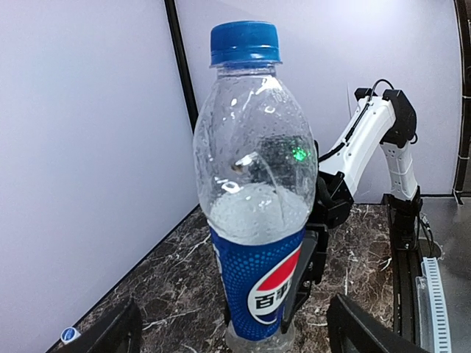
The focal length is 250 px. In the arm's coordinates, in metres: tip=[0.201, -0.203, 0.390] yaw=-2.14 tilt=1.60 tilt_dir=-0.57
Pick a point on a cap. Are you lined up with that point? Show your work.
Cap: pixel (244, 43)
Spot straight below the gripper: below the image
Error right in the image ≈ 0.022 m
Error up in the image ≈ 0.052 m
Image right, in the arm's axes = (cos(yaw), sin(yaw)) = (cos(-2.14), sin(-2.14)) = (-0.539, -0.842)
Image up, in the arm's axes = (-sin(yaw), cos(yaw)) = (0.842, -0.539)
Move = error right × image right + error up × image up = 0.022 × (-0.539, -0.842) + 0.052 × (0.842, -0.539) = (0.032, -0.047) m
Target = tip + move = (0.201, -0.203) + (0.032, -0.047) = (0.233, -0.250) m
Distance to move = √(0.032² + (-0.047)²) = 0.057 m
Lined up (within 0.02 m)? 0.057 ≥ 0.02, so no
